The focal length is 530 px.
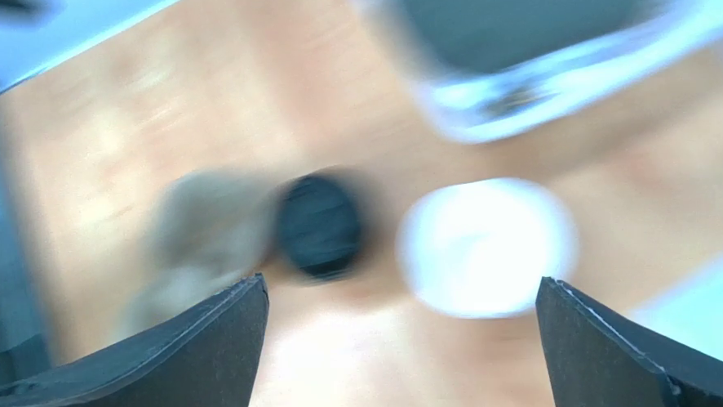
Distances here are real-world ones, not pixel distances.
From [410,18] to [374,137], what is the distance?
0.148 m

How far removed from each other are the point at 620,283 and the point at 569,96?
175 millimetres

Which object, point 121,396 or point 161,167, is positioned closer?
point 121,396

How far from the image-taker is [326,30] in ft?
1.968

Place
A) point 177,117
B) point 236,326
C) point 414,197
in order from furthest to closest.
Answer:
point 177,117 > point 414,197 > point 236,326

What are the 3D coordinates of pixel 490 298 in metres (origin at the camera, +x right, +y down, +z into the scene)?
(0.085, 0.062, 0.338)

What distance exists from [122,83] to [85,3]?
3.90 inches

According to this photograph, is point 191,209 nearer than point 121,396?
No

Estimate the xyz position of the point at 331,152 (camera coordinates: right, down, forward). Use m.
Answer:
(-0.029, -0.052, 0.545)

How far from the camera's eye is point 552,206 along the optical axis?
19.13 inches

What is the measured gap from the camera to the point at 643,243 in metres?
0.459

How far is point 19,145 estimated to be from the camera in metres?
0.614

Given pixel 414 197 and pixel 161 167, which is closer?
pixel 414 197

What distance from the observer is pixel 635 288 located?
44.6 cm

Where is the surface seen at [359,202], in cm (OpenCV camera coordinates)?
(-0.1, -0.1, 43.0)

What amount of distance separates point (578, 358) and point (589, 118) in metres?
0.455

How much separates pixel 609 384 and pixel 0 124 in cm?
71.3

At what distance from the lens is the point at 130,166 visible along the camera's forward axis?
58.0 centimetres

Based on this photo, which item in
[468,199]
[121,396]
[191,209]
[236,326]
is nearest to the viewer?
[121,396]

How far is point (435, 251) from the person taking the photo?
0.356m

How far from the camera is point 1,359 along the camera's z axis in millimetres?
527

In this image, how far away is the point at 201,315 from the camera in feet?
0.376

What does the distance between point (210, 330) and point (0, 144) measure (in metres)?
0.637
